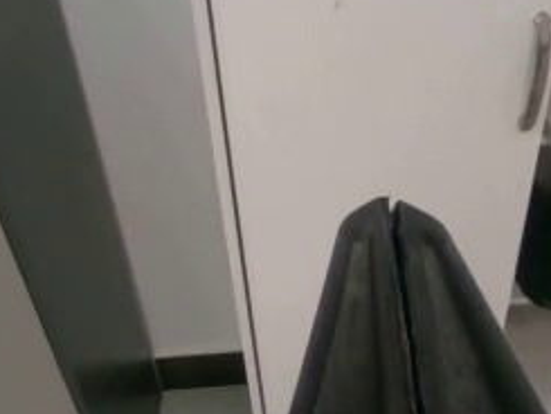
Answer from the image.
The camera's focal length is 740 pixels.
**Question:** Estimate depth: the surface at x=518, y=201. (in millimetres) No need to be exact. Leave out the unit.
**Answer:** 643

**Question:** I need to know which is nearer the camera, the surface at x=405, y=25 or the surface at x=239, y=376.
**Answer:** surface at x=405, y=25

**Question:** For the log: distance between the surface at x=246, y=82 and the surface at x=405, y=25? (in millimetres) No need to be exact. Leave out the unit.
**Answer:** 127

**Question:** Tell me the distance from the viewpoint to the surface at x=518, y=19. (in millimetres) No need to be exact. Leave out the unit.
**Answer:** 551

